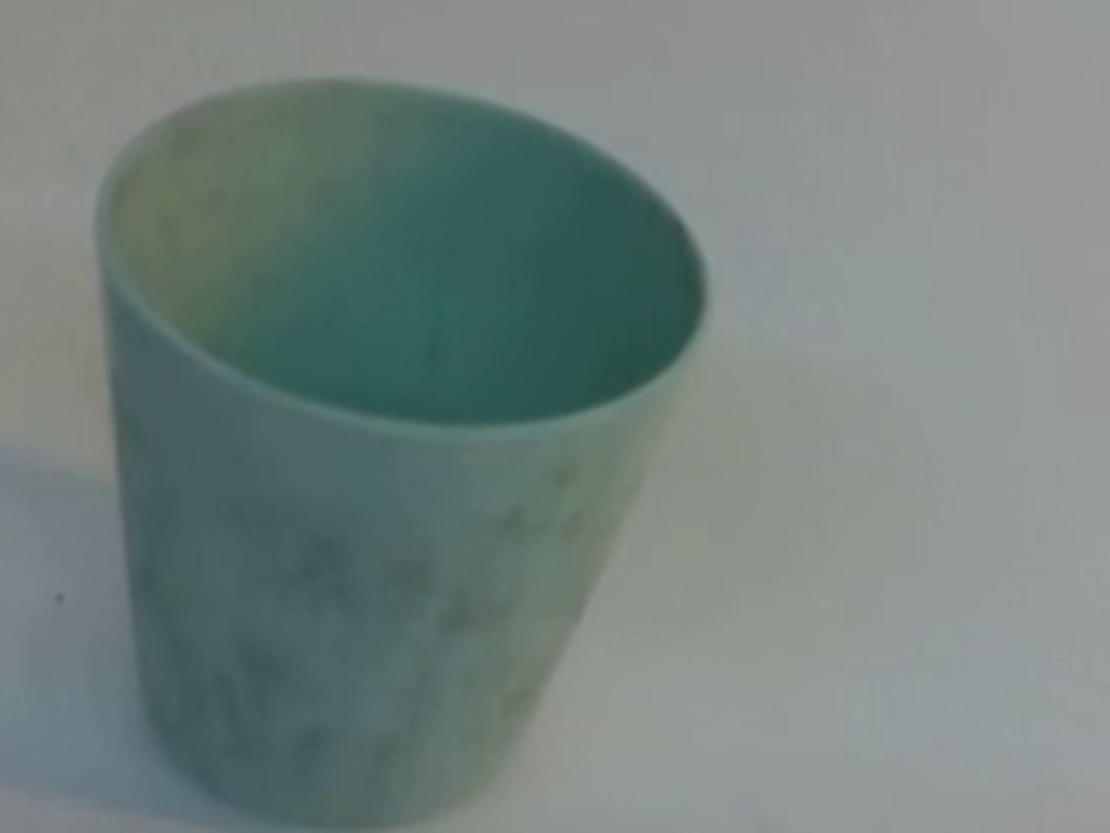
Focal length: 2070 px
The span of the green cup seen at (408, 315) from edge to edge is 6.9 cm.
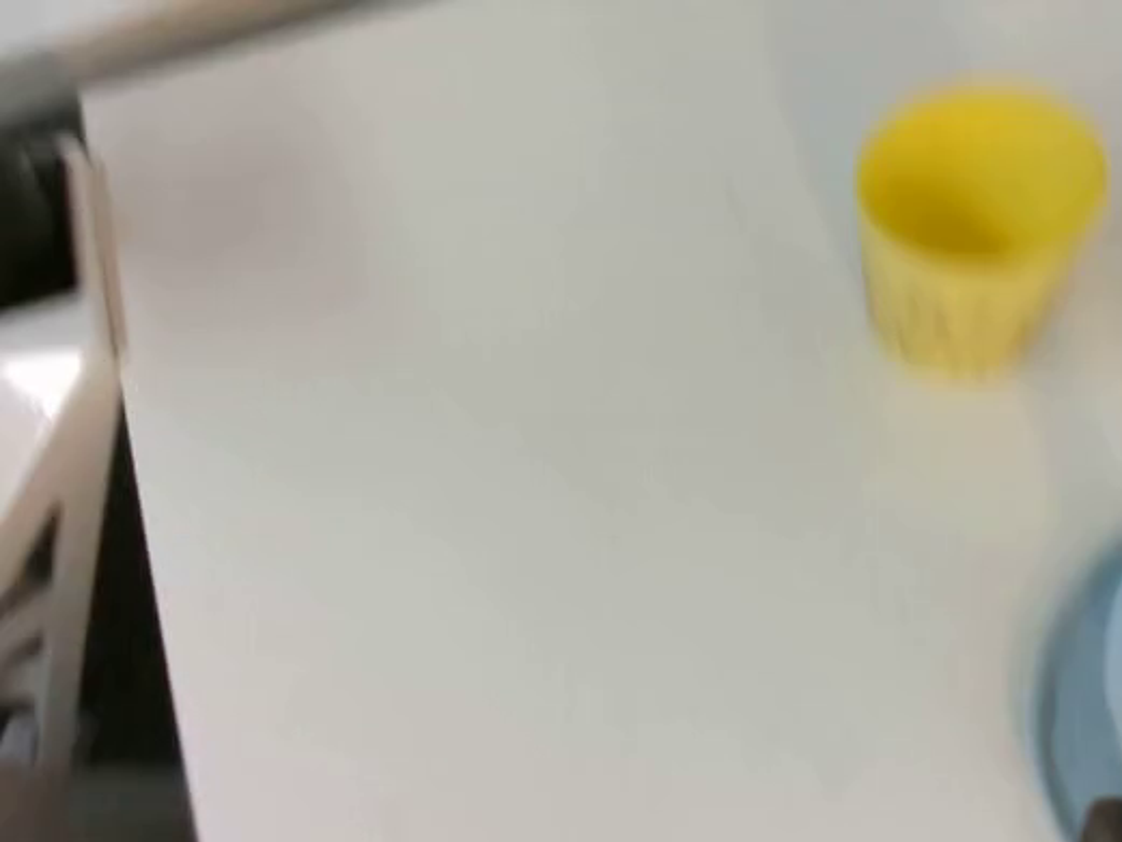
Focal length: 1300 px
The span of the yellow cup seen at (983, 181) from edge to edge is 7.6 cm.
